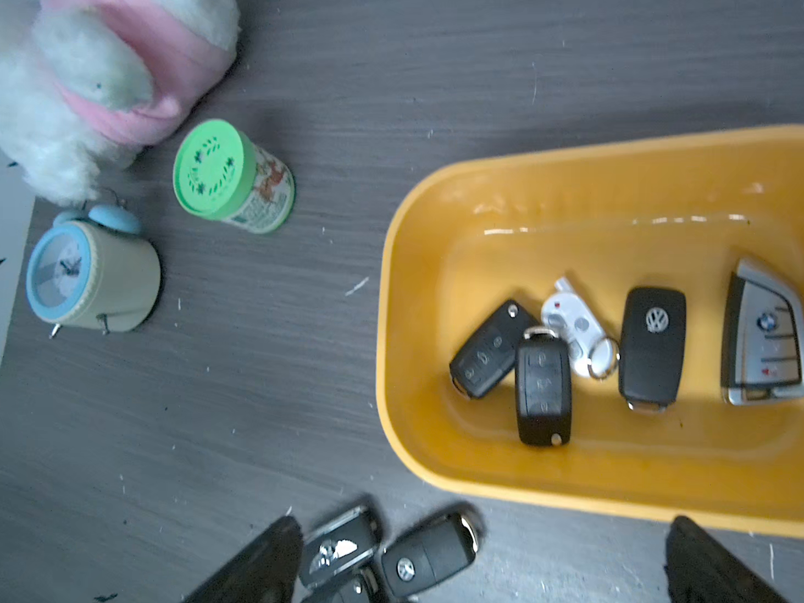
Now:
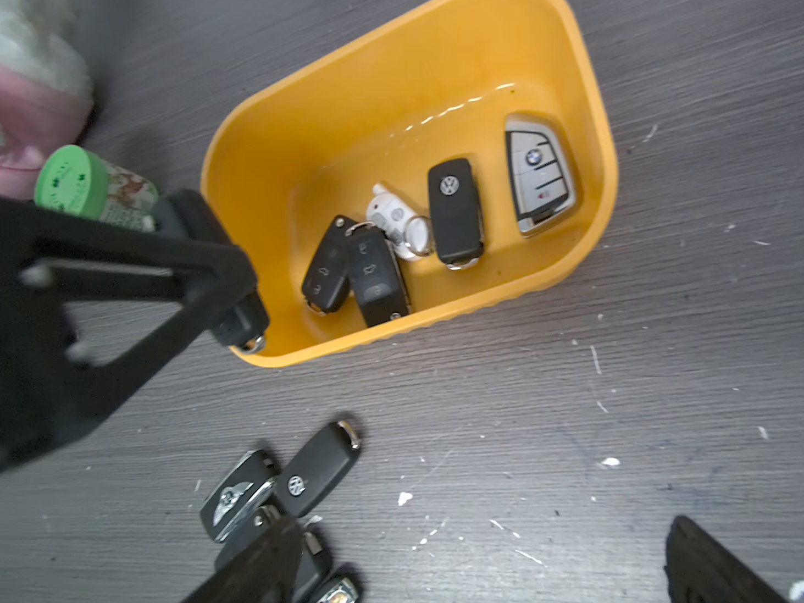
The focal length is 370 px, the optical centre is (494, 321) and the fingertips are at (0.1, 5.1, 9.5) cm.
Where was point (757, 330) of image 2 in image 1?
out of view
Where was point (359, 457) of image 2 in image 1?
[475, 558]
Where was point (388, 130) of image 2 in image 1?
[586, 218]
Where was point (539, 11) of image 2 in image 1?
out of view
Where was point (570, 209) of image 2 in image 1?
[795, 397]
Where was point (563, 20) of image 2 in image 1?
out of view
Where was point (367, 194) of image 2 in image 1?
[547, 283]
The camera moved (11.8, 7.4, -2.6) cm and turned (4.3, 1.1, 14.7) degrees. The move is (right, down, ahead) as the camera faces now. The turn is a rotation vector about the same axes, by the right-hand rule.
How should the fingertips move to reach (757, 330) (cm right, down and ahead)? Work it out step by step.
In image 1: out of view, so can't triangulate
Depth ≈ 20.3 cm
Right of the camera = (x − centre x) × depth ÷ focal length = (757 − 494) × 20.3 ÷ 370 = 14.4 cm
Down from the camera = (y − centre y) × depth ÷ focal length = (330 − 321) × 20.3 ÷ 370 = 0.5 cm
Offset = (right, down, depth) − fingertips = (14.4, 0.5, 20.3) − (0.1, 5.1, 9.5) = (14.3, -4.6, 10.8) cm
Would the fingertips close on that exact spot? no
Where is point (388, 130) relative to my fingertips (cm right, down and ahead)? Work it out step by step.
In image 1: (586, 218)
Lens distortion: small
With the camera's turn undone = (586, 218) rotated by (-4.3, -1.1, -14.7) degrees = (552, 229)
Shift in x = 552 − 388 = 164 px
Pixels from centre = 552 − 494 = 58 px
Depth = (focal length × move right − pixels from centre × move ahead) ÷ shift = (370 × 11.8 − 58 × (-2.6)) ÷ 164 = (4366 − (-150.8)) ÷ 164 = 4516.8 ÷ 164 = 27.5 cm
Right of the camera ≈ -7.9 cm
Down from the camera ≈ -13.3 cm
Offset = (right, down, depth) − fingertips = (-7.9, -13.3, 27.5) − (0.1, 5.1, 9.5) = (-8.0, -18.4, 18.0) cm
Would the fingertips close on that exact spot? no
